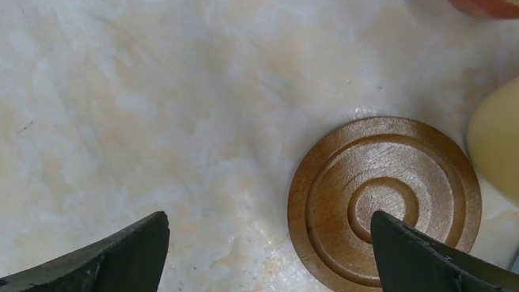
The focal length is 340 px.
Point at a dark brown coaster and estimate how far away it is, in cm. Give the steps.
Pixel: (386, 164)
Edge pixels: (297, 251), (463, 154)
Span in pixels = sqrt((463 - 297)**2 + (251 - 154)**2) = 192 px
Physical span ~ 10.9 cm
Depth = focal length * physical span / span in pixels = 340 * 10.9 / 192 = 19.3 cm
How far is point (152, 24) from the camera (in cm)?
19.6
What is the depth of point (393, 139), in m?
0.19
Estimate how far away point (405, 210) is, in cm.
20.2
